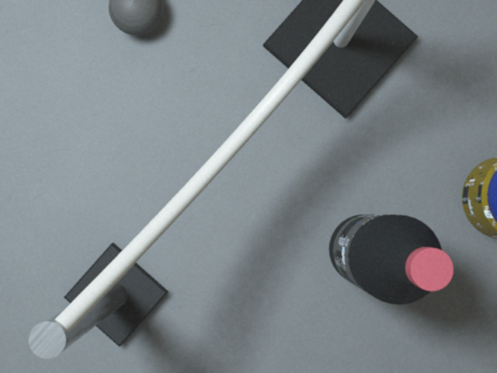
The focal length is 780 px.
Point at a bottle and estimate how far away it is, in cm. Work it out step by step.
Location: (390, 257)
Endpoints: (391, 214), (391, 303)
Apparent size = 303 − 214 = 89 px
Physical size ≈ 7.4 cm
Depth = focal length × physical size / apparent size = 780 × 7.4 / 89 = 64.9 cm
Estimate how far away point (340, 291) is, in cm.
84.4
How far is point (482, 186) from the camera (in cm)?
77.4
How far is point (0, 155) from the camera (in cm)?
84.5
